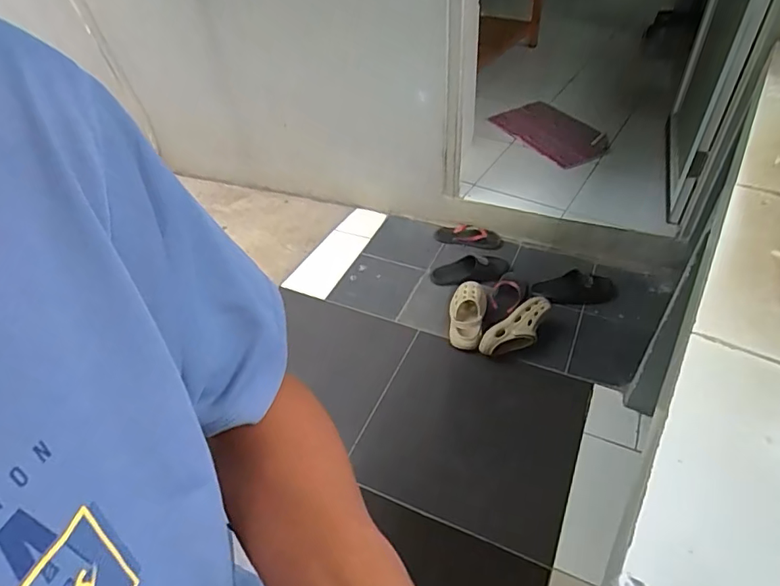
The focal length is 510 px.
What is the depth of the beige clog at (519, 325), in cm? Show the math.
Endpoints: (482, 354), (550, 302)
Physical size: about 28.3 cm
Size in the image = sqrt((550 - 482)^2 + (354 - 302)^2) = 86 px
Depth = focal length * physical size / size in the image = 510 * 28.3 / 86 = 167.8 cm
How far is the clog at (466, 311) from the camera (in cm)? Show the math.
Endpoints: (473, 281), (459, 349)
Physical size: about 24.5 cm
Size in the image = sqrt((473 - 459)^2 + (349 - 281)^2) = 69 px
Depth = focal length * physical size / size in the image = 510 * 24.5 / 69 = 181.1 cm
